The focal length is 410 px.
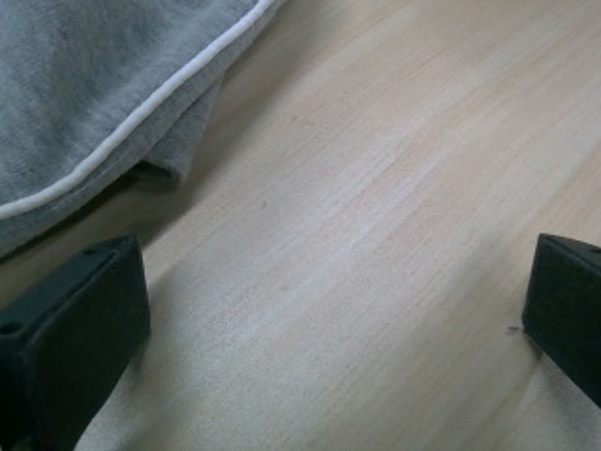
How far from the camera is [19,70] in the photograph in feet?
0.270

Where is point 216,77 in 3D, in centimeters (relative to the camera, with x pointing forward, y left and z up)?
(11.5, 2.4, 4.2)

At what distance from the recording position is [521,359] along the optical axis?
9.8cm

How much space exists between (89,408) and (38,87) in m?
0.065

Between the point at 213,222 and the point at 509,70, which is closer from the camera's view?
the point at 213,222

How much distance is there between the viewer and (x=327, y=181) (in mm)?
119

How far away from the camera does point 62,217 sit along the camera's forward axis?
9.4 centimetres

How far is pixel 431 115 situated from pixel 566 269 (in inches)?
2.79

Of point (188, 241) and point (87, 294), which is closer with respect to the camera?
point (87, 294)

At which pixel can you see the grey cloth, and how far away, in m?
(17,121), 0.083 m

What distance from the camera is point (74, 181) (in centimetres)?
8.8

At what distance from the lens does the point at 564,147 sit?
127 mm

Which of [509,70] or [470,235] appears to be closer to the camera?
[470,235]

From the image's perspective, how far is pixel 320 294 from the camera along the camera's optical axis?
0.104m

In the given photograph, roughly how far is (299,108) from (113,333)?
8.8 cm

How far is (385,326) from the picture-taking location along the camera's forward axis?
0.101 m

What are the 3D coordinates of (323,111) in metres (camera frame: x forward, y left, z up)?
(0.131, -0.007, 0.036)

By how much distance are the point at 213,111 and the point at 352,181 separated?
0.050 metres
